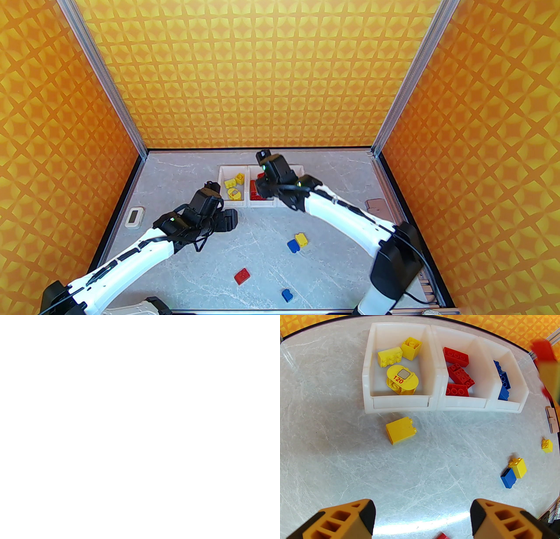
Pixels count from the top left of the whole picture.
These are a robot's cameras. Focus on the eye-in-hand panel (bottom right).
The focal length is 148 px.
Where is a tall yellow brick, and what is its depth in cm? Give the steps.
Location: (400, 430)
Edges: (388, 435), (412, 424)
Apparent size = √((412 − 388)² + (435 − 424)²) = 26 px
Physical size ≈ 4.2 cm
Distance = focal length × physical size / apparent size = 148 × 4.2 / 26 = 23.9 cm
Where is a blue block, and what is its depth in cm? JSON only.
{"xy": [509, 477], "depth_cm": 27.5}
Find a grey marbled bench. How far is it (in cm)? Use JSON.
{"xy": [345, 457], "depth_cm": 23.0}
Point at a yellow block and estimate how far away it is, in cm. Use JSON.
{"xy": [517, 467], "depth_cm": 26.8}
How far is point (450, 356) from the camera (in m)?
0.301
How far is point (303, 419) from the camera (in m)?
0.222
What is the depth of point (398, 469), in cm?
24.6
